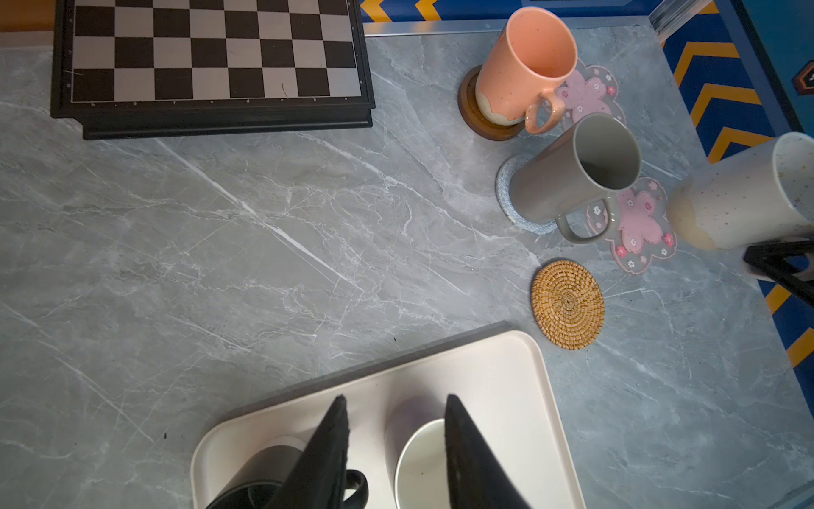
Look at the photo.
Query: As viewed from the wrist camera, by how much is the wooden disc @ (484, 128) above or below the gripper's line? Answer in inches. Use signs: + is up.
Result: 2.0
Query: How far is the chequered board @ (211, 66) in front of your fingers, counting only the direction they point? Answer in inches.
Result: 12.0
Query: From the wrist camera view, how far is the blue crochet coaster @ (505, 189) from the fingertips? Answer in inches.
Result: 13.9
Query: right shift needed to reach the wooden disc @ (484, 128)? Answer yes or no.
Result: Yes
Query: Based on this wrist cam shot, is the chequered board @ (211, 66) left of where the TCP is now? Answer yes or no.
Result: Yes
